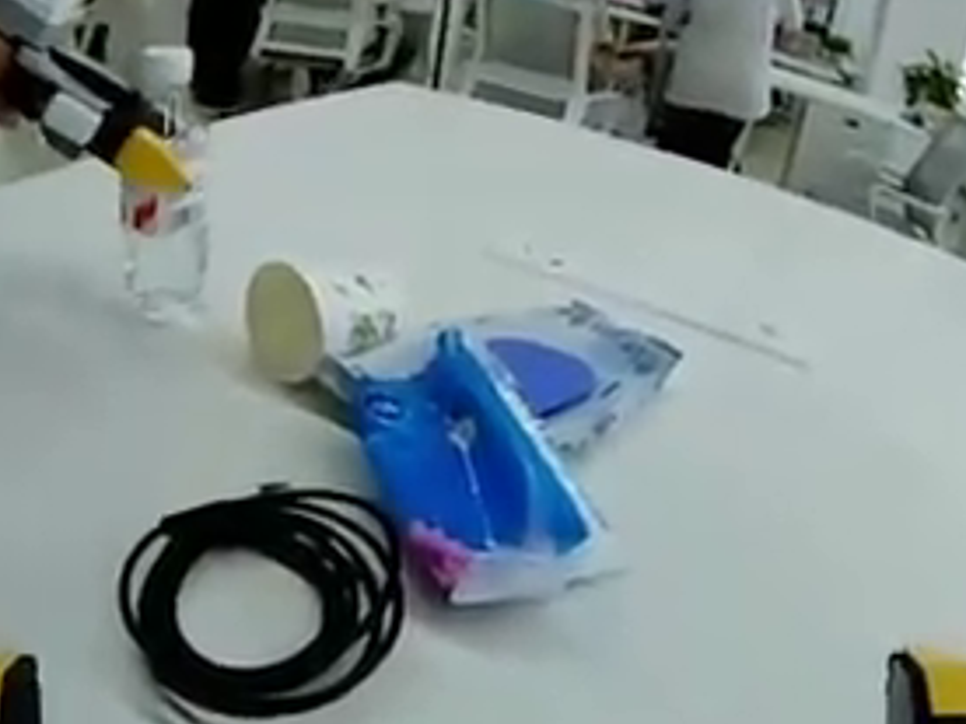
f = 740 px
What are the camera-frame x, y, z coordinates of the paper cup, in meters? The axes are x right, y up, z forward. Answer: (-0.082, 0.016, 0.403)
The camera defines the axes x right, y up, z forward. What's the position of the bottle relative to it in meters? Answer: (-0.181, 0.077, 0.434)
